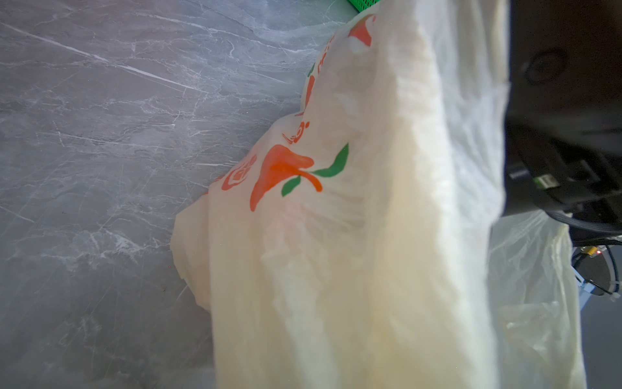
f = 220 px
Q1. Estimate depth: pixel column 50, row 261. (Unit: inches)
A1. Looks like 8.5 in.

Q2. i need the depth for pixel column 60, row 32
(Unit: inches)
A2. 12.7 in.

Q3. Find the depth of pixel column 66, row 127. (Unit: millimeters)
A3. I'd estimate 270 mm.

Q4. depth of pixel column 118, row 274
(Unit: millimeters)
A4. 222 mm or so.

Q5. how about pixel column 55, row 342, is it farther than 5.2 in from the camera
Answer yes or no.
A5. Yes.

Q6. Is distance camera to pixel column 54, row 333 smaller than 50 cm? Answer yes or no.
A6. Yes.

